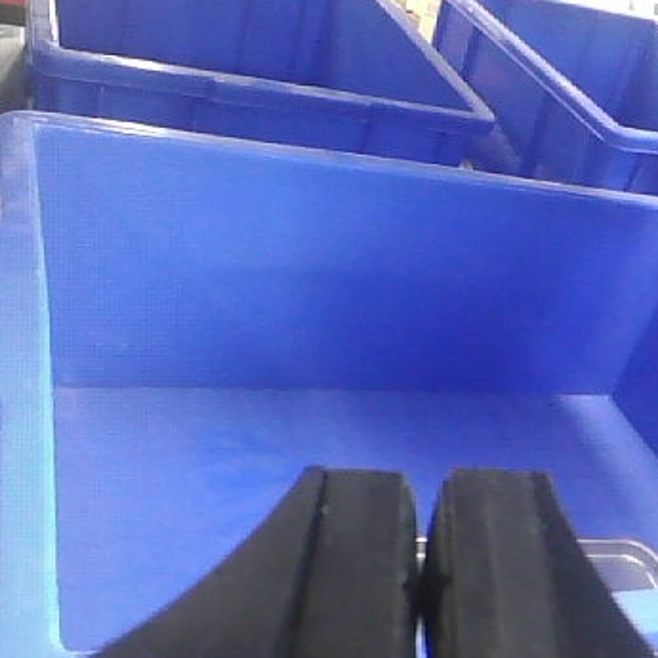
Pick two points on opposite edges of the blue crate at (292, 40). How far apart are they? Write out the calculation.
Actual size: about 34.4 cm
Endpoints: (29, 3), (442, 62)
Size in the image = sqrt((442 - 29)^2 + (62 - 3)^2) = 417 px
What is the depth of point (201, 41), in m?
1.024
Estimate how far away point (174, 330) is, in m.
0.567
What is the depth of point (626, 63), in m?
1.214
